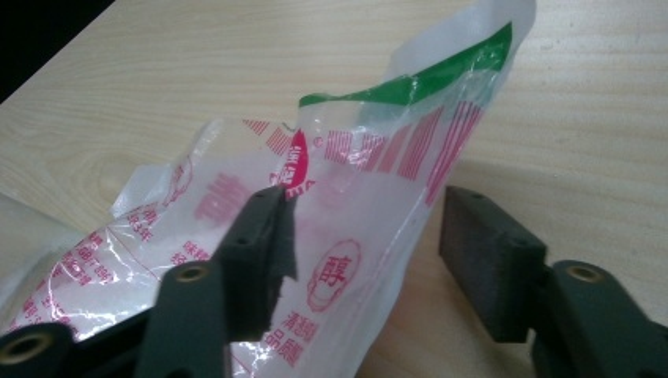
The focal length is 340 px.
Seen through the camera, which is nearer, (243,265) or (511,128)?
(243,265)

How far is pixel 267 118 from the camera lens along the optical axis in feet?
0.652

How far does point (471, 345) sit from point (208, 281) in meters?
0.079

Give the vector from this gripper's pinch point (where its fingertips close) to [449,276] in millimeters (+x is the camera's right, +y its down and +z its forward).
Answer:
(30, 22, 0)

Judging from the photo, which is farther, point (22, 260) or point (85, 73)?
point (85, 73)

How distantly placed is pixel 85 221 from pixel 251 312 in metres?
0.202

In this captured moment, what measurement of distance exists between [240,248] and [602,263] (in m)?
0.099

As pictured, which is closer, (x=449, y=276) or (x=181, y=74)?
(x=449, y=276)

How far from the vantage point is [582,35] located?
0.143m

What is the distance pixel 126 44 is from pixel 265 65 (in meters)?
0.249

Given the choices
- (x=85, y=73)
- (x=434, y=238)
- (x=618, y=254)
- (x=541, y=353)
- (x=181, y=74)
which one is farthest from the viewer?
(x=85, y=73)

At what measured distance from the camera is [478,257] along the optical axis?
3.09 inches

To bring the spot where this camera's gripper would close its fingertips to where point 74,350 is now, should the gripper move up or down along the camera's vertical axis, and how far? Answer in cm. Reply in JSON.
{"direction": "down", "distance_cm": 1.8}

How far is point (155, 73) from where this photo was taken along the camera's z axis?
1.001 ft

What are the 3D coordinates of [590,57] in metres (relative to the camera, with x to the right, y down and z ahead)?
(0.102, -0.052, 0.135)

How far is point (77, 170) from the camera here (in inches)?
10.22

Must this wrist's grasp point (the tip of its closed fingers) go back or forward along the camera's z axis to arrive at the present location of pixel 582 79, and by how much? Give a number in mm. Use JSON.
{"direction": "forward", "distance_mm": 19}

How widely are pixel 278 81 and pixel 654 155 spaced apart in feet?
0.602

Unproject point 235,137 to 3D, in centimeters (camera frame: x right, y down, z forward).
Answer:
(-5.6, -2.9, 19.6)

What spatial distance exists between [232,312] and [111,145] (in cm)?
24.9

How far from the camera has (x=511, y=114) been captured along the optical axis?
135 mm

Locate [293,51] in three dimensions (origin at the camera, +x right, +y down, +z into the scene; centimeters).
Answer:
(-2.6, -9.2, 22.9)

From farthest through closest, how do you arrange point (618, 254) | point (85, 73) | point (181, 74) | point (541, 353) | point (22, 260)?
1. point (85, 73)
2. point (181, 74)
3. point (22, 260)
4. point (618, 254)
5. point (541, 353)

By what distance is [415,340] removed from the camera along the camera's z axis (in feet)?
0.346

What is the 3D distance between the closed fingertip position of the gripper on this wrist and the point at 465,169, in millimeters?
47

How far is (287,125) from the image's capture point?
187 mm

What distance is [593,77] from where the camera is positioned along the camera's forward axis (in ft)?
0.426
